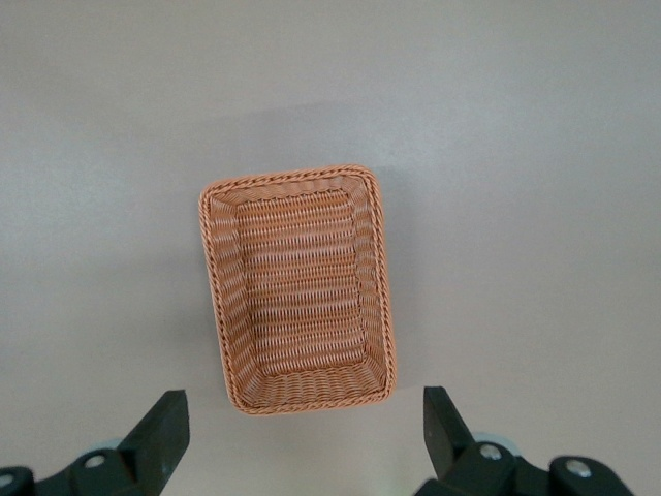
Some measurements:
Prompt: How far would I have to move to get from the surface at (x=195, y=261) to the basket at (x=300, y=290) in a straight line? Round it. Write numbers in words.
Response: seventeen centimetres

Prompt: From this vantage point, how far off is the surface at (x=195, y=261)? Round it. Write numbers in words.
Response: sixty-one centimetres

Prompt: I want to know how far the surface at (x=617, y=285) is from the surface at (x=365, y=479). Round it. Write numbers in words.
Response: fifty centimetres

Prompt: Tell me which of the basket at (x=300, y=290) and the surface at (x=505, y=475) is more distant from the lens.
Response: the basket at (x=300, y=290)

